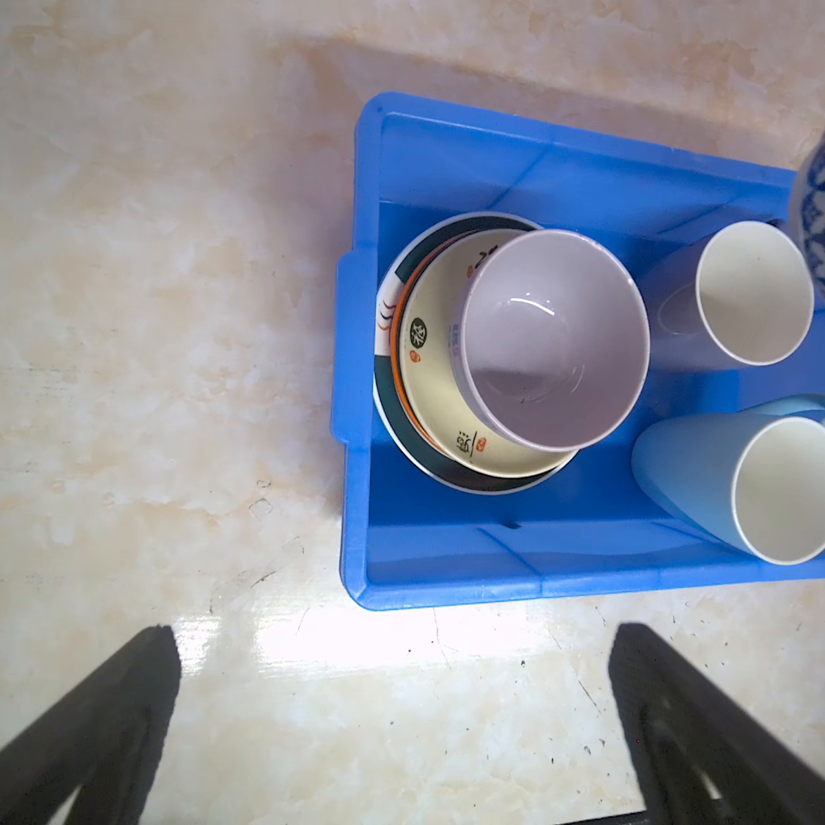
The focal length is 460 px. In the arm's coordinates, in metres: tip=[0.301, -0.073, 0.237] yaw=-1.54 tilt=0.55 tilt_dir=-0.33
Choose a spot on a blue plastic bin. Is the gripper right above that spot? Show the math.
Blue plastic bin: pixel (435, 545)
Going straight down, the gripper lands at: (313, 491)
Error right in the image ≈ 0.074 m
Error up in the image ≈ -0.028 m
Image right, in the arm's axes = (cos(yaw), sin(yaw)) = (cos(-1.54), sin(-1.54)) = (0.031, -1.000)
Image up, in the arm's axes = (-sin(yaw), cos(yaw)) = (1.000, 0.031)
Move = error right · image right + error up · image up = 0.074 · (0.031, -1.000) + (-0.028) · (1.000, 0.031) = (-0.026, -0.075) m
Goal = tip + move = (0.301, -0.073) + (-0.026, -0.075) = (0.275, -0.148) m
Distance to move = √((-0.026)² + (-0.075)²) = 0.079 m
Lined up (within 0.02 m)? 0.079 ≥ 0.02, so no
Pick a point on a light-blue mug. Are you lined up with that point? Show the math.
Light-blue mug: pixel (715, 488)
Going straight down, the gripper lands at: (313, 491)
Error right in the image ≈ 0.234 m
Error up in the image ≈ 0.007 m
Image right, in the arm's axes = (cos(yaw), sin(yaw)) = (cos(-1.54), sin(-1.54)) = (0.031, -1.000)
Image up, in the arm's axes = (-sin(yaw), cos(yaw)) = (1.000, 0.031)
Move = error right · image right + error up · image up = 0.234 · (0.031, -1.000) + 0.007 · (1.000, 0.031) = (0.014, -0.234) m
Goal = tip + move = (0.301, -0.073) + (0.014, -0.234) = (0.315, -0.307) m
Distance to move = √(0.014² + (-0.234)²) = 0.234 m
Lined up (within 0.02 m)? 0.234 ≥ 0.02, so no
